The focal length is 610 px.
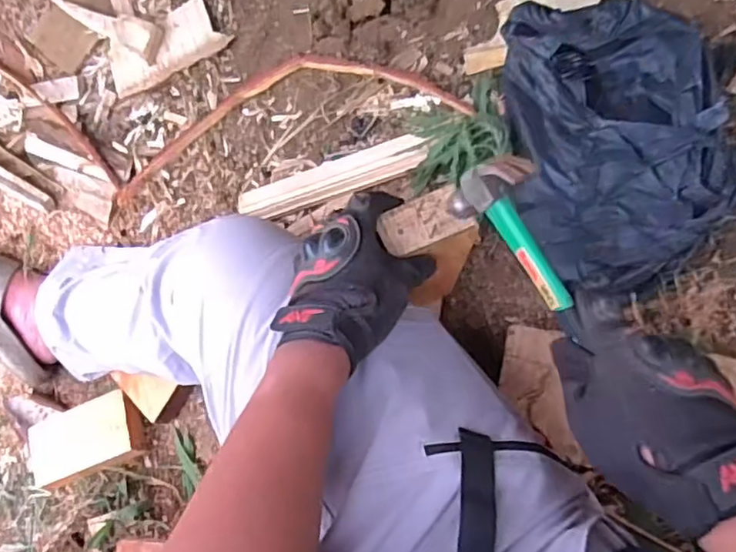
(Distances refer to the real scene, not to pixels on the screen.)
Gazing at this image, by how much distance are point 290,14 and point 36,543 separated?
0.804 metres

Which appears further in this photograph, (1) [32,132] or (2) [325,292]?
(1) [32,132]

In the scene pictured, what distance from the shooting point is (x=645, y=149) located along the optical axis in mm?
605

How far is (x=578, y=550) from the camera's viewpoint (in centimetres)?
40.8

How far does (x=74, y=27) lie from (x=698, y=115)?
0.756 metres

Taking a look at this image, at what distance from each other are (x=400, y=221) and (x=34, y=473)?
654 millimetres

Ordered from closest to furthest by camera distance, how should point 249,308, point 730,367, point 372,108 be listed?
point 249,308 → point 730,367 → point 372,108

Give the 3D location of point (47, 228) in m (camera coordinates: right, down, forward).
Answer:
(-0.476, -0.071, 0.854)

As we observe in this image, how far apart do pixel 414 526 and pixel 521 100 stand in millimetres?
454

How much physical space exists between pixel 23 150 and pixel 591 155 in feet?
2.435

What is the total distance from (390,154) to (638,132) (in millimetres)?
241

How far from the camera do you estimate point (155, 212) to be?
33.22 inches

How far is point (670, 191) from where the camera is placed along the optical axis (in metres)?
0.605

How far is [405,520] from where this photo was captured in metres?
0.399

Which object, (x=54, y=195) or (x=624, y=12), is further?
(x=54, y=195)

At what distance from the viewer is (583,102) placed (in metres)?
0.631

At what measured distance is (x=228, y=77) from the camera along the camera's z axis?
2.646 ft

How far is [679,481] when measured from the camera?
0.360m

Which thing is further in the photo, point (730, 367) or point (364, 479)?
point (730, 367)

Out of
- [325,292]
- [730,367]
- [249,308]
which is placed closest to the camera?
[325,292]

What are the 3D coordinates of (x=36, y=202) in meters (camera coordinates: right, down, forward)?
(-0.483, -0.107, 0.837)

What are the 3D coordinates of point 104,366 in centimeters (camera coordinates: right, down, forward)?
(-34.5, 11.8, 75.9)

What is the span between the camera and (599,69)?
2.175 ft
